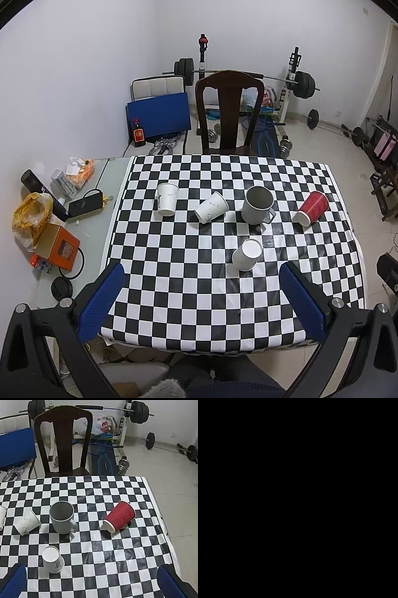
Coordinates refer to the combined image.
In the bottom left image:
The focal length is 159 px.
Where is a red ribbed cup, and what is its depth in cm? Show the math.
Location: (119, 516)
Opposite edges: (107, 529), (130, 505)
Span in the image = √((130 − 107)² + (529 − 505)²) = 33 px
Real span ≈ 11.6 cm
Depth = focal length × real span / span in the image = 159 × 11.6 / 33 = 55.9 cm
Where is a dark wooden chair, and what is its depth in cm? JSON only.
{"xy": [63, 443], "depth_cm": 100.7}
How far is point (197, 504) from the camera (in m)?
1.648
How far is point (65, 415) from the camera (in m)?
0.880
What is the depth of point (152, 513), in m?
0.631
